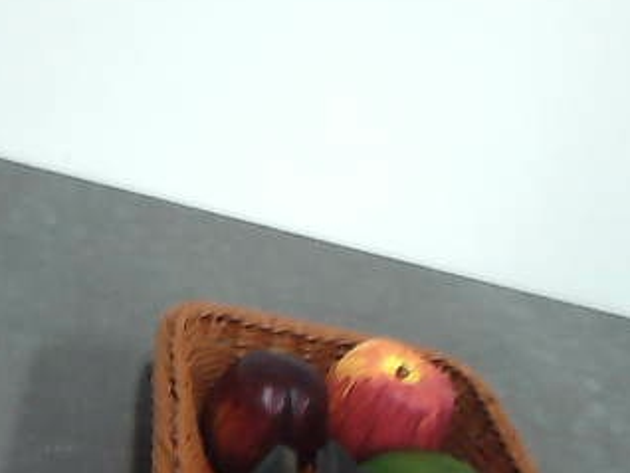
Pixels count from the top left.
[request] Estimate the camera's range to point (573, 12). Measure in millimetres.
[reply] 755
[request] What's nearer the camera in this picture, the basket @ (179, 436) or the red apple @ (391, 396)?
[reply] basket
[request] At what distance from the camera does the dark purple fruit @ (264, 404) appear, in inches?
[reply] 16.9
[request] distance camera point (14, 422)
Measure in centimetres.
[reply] 45.1
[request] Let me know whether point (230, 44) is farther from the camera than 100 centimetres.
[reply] no
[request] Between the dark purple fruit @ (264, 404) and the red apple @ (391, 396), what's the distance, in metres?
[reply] 0.065
